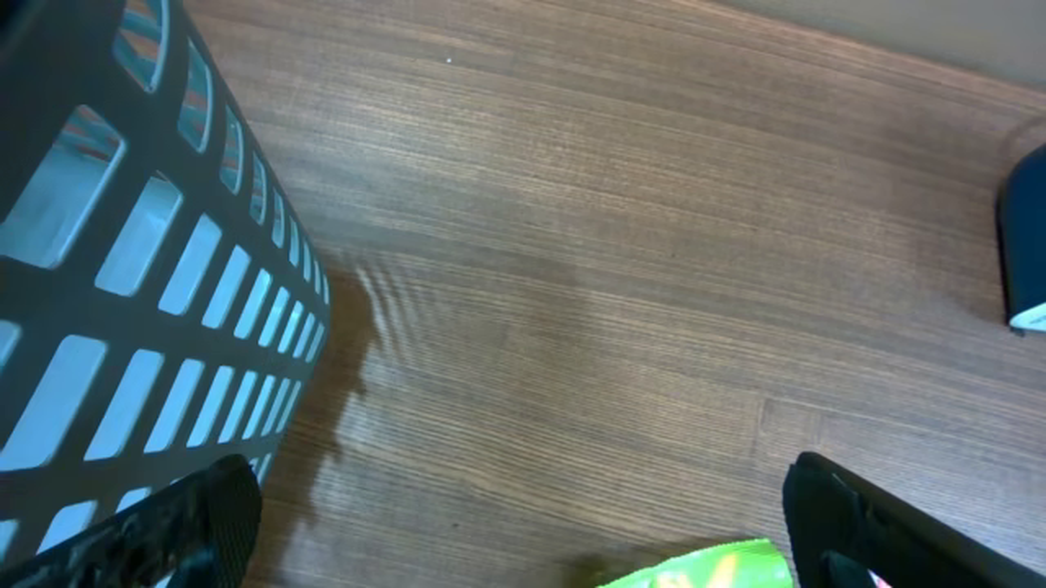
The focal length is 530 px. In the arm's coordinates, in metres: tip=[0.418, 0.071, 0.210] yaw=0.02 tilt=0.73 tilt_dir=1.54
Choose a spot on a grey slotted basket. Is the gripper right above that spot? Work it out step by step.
Grey slotted basket: at (165, 291)
Going straight down, the gripper lands at: (502, 455)
Error right in the picture: about -0.088 m
Error up in the picture: about 0.043 m
Picture right, in the arm's axes = (cos(yaw), sin(yaw)) = (cos(0.02), sin(0.02)) = (1.000, 0.020)
Picture up, in the arm's axes = (-sin(yaw), cos(yaw)) = (-0.020, 1.000)
Move = error right * picture right + error up * picture up = -0.088 * (1.000, 0.020) + 0.043 * (-0.020, 1.000) = (-0.089, 0.041) m
New position = tip + move = (0.418, 0.071) + (-0.089, 0.041) = (0.329, 0.112) m
Length of the move = sqrt((-0.089)^2 + 0.041^2) = 0.098 m
Lined up (within 0.02 m)? 0.098 >= 0.02, so no
